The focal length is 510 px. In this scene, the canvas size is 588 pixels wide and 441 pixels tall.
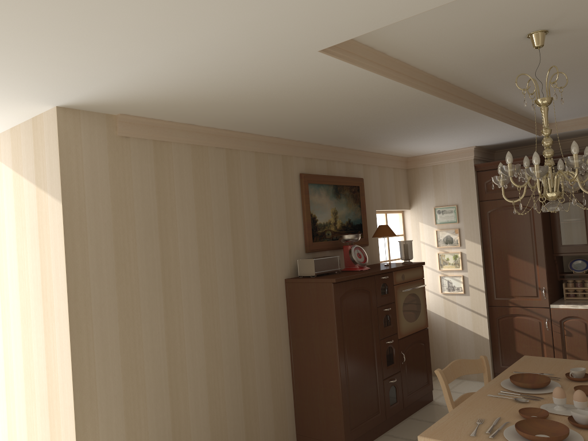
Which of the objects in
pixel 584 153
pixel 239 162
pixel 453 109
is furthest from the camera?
pixel 239 162

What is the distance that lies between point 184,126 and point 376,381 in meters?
2.54

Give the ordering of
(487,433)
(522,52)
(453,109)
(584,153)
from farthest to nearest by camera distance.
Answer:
(453,109) > (522,52) > (584,153) > (487,433)

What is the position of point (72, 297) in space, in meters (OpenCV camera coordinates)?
(-1.22, 0.42, 2.80)

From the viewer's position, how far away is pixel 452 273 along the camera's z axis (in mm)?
5598

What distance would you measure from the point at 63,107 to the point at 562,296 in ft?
16.6

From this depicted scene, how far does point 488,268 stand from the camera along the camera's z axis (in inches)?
212

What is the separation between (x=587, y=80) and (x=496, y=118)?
707mm

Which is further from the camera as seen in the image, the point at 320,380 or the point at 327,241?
the point at 327,241

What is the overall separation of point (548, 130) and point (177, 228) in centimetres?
226

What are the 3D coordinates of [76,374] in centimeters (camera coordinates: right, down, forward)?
(-119, 84, 278)

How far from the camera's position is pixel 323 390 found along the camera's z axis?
154 inches

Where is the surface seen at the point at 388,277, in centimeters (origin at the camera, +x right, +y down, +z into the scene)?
(83, 50, 446)

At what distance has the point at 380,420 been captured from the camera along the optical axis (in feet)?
13.7

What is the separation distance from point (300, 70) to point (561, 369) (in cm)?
232

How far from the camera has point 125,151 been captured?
312 cm

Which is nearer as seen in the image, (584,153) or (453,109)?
(584,153)

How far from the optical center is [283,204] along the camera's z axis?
421 cm

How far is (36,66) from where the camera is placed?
221cm

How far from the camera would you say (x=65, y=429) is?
283cm

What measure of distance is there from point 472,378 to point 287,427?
2440 millimetres

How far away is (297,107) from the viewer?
3.24 meters

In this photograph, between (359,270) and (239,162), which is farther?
(359,270)
